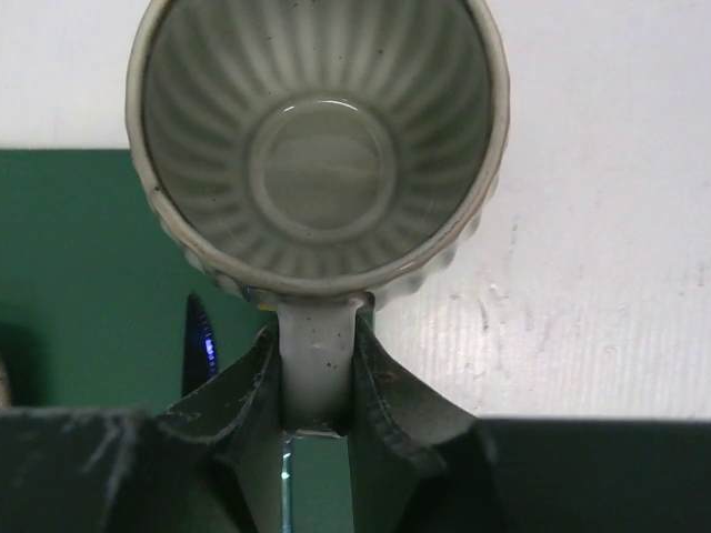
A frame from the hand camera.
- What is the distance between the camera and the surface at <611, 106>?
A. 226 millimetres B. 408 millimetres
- A
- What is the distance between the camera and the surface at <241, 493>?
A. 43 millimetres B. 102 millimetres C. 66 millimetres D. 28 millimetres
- C
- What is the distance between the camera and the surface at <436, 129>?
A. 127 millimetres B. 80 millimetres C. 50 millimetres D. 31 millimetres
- A
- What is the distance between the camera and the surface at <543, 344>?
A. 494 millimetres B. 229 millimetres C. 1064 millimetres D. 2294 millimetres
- B
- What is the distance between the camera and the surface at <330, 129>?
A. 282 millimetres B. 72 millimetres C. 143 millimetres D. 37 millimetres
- C
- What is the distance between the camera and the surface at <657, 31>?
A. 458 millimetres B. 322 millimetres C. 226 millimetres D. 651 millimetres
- C
